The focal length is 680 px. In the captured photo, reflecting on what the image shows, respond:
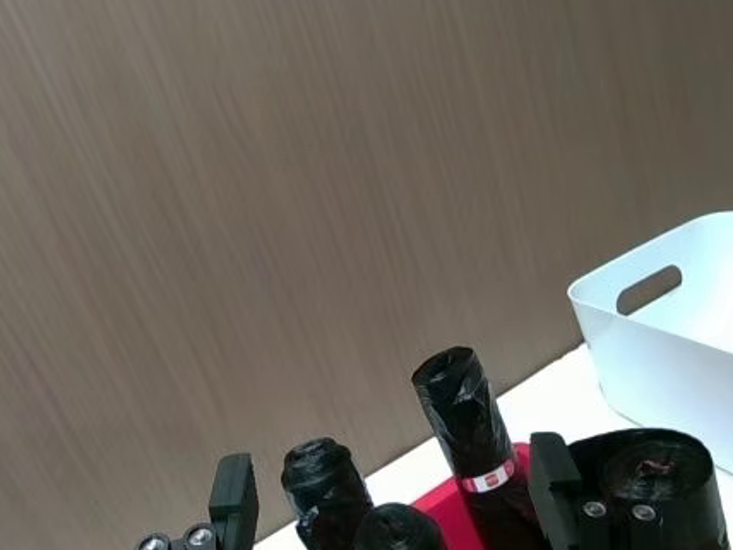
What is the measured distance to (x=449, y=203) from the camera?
612 millimetres

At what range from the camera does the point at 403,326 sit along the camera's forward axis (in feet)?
2.010

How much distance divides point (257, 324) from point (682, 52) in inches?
21.00

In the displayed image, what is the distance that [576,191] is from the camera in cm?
67.5

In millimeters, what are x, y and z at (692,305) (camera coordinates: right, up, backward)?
(305, -29, -631)

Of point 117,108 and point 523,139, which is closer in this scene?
point 117,108

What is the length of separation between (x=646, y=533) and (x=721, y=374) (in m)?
0.330

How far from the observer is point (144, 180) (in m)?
0.494

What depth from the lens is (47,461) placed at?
0.495 metres

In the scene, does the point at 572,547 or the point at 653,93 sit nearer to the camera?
the point at 572,547

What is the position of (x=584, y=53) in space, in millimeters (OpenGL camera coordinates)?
(214, 217, -652)

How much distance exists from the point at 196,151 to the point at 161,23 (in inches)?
3.75

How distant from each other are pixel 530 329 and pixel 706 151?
0.982 feet

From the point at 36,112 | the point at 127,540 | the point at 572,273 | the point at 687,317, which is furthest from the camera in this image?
the point at 572,273

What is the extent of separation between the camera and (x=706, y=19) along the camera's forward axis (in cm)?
71.6

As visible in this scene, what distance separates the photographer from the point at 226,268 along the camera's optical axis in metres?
0.531

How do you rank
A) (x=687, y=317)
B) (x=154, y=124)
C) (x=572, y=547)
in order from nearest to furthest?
(x=572, y=547), (x=154, y=124), (x=687, y=317)

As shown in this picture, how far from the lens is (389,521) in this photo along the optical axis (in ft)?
0.966

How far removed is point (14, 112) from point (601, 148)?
53.1cm

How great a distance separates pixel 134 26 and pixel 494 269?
0.378 meters

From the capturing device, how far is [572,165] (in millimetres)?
668

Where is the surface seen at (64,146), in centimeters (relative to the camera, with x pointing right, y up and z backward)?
(-21.1, 9.0, -46.6)

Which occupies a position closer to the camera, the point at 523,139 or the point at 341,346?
the point at 341,346
